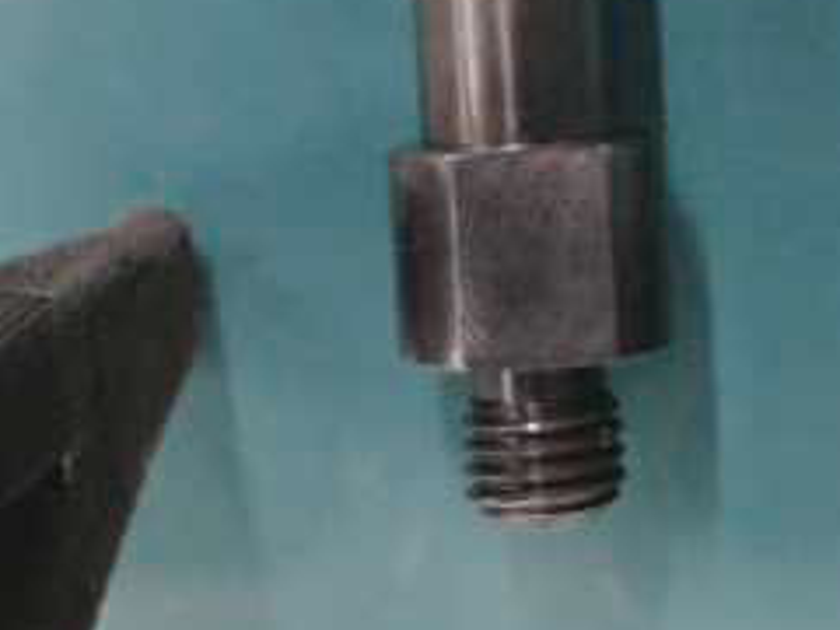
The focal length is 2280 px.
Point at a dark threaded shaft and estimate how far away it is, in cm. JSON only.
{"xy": [537, 425], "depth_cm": 16.1}
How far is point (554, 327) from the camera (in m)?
0.158
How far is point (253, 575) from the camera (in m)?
0.172
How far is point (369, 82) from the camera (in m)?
0.168
